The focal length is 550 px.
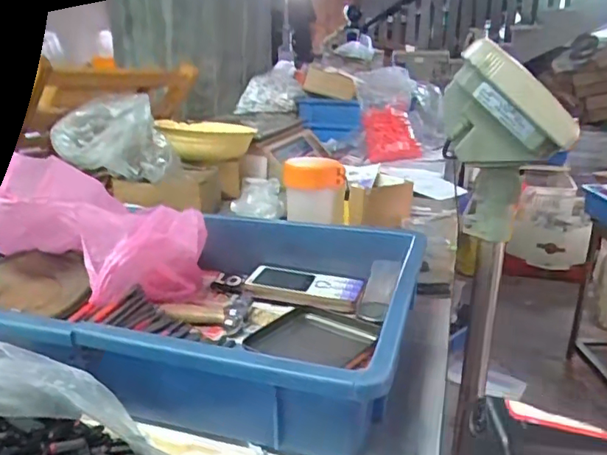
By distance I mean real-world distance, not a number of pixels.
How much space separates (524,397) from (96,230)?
4.634 ft

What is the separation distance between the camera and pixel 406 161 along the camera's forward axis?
4.397 ft

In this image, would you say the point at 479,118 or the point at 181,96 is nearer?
the point at 479,118

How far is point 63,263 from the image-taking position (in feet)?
1.660

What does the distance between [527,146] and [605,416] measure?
1.117 metres

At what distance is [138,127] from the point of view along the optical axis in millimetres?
832

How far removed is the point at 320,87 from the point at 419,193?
0.671m

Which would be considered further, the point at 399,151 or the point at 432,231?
the point at 399,151

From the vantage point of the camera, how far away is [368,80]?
1545 mm

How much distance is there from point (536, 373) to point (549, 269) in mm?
746

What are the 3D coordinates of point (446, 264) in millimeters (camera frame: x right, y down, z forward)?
(186, 49, 715)

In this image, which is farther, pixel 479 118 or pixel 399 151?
pixel 399 151

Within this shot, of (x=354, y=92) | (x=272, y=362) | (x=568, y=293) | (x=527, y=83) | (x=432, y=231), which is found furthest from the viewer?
(x=568, y=293)

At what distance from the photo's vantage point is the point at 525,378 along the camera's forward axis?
1597 millimetres

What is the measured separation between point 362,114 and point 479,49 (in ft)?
2.744

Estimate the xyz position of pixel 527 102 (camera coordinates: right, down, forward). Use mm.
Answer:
(241, -134, 589)

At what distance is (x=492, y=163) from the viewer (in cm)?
66.5

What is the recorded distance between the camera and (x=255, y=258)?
63.6 centimetres

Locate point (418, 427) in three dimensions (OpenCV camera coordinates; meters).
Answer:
(0.080, 0.139, 0.379)

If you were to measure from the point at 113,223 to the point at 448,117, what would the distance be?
41.9 cm

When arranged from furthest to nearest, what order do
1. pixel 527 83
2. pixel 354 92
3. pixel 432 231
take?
pixel 354 92 > pixel 432 231 > pixel 527 83

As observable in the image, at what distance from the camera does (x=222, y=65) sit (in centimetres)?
146.0

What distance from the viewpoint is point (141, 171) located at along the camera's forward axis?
816 millimetres
